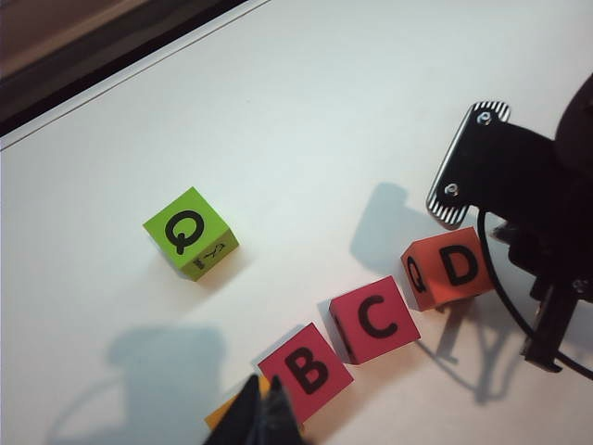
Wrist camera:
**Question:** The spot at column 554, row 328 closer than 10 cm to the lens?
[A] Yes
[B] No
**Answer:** B

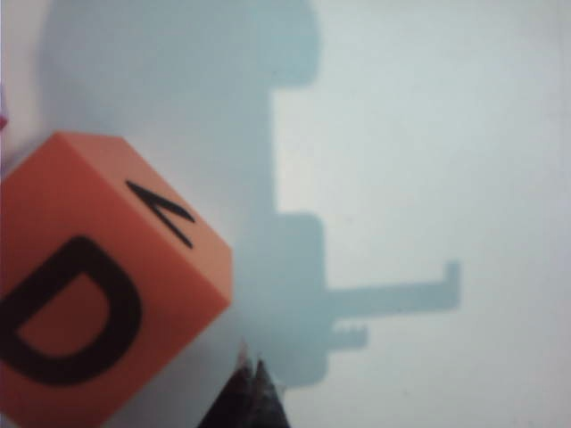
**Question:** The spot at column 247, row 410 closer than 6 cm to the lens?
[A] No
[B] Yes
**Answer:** A

